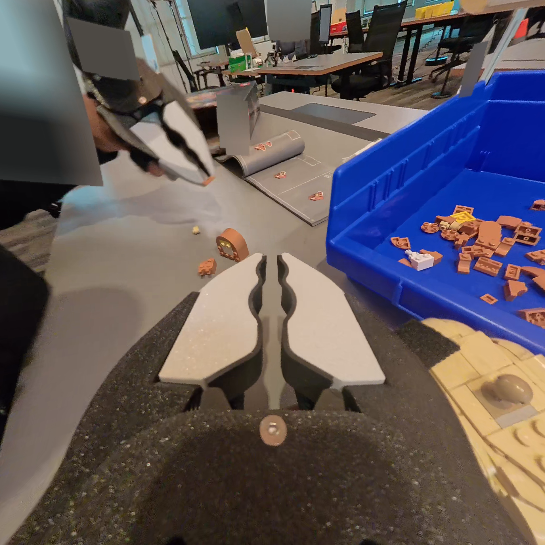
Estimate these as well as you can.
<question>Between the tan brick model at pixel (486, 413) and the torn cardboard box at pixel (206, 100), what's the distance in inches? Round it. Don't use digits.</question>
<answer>Twenty-eight inches.</answer>
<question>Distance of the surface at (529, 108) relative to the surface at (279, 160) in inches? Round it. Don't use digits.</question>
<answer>Twelve inches.</answer>
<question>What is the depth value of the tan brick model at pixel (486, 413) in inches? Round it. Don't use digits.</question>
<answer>Three inches.</answer>
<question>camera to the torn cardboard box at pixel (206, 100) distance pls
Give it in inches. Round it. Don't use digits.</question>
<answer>Twenty-two inches.</answer>
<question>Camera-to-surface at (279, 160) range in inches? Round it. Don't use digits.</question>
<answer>Sixteen inches.</answer>
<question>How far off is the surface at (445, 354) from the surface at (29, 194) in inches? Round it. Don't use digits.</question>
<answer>Nineteen inches.</answer>
